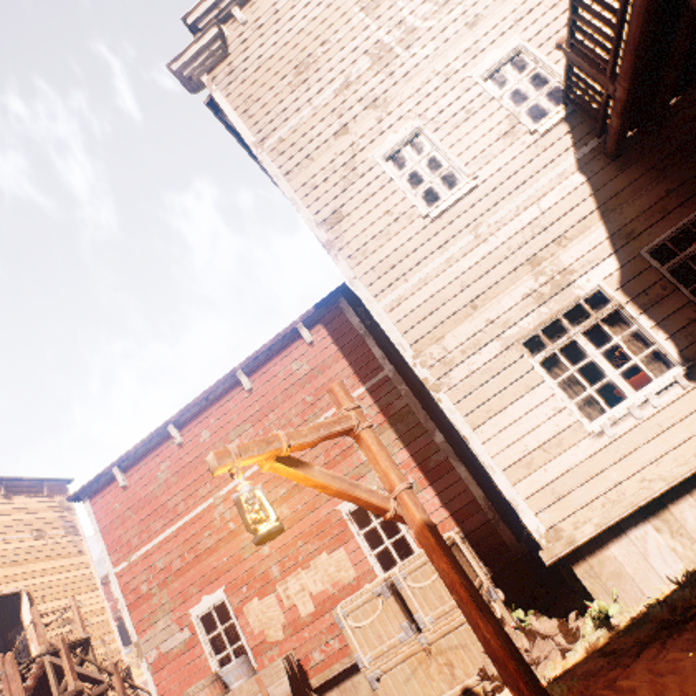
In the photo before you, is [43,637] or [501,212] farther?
[43,637]

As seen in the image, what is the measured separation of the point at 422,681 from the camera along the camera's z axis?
7644 mm

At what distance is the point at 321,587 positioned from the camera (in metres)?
10.4

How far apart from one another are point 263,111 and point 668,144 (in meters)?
6.75

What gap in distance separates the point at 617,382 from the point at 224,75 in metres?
9.18

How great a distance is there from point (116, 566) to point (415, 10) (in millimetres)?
13100

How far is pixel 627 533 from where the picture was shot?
6.69 meters

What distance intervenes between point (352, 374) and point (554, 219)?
516 cm

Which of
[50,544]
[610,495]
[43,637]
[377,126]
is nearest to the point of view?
[610,495]

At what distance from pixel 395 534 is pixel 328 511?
159 cm

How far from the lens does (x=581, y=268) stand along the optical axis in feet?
24.4

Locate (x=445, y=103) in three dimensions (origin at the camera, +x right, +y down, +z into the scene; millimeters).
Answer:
(1588, -4040, 8716)

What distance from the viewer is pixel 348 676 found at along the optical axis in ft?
33.0

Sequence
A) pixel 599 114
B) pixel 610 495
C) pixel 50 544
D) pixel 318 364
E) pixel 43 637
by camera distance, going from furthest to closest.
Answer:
pixel 50 544, pixel 43 637, pixel 318 364, pixel 599 114, pixel 610 495

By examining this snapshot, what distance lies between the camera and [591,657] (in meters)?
5.95

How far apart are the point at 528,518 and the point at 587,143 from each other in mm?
5360

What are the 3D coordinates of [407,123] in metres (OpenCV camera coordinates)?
(0.98, -3.79, 8.86)

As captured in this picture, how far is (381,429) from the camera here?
10.8 metres

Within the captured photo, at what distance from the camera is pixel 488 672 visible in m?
6.35

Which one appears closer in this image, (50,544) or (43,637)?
(43,637)

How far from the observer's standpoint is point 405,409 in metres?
10.8

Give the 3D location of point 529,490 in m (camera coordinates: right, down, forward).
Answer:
(2.33, 1.83, 7.02)

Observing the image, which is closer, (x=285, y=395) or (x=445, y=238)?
(x=445, y=238)
